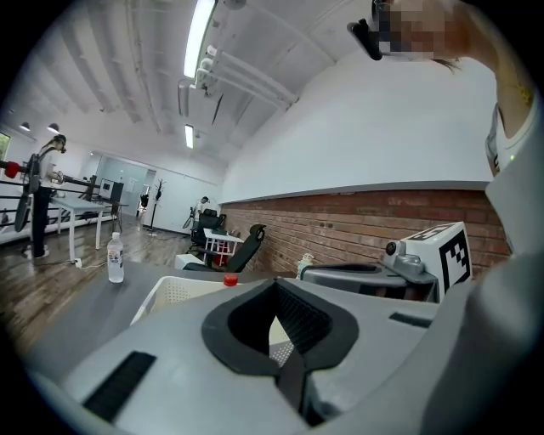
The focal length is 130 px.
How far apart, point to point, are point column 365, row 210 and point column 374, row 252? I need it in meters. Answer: Roughly 0.253 m in a straight line.
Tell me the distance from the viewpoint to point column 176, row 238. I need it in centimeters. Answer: Around 344.8 cm.
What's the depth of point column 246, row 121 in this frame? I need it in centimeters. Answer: Its depth is about 242.9 cm.
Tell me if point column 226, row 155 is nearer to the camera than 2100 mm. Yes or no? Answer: no
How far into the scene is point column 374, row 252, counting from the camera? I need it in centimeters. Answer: It's about 58.4 cm away.
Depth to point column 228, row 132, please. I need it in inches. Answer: It's about 115.4 in away.
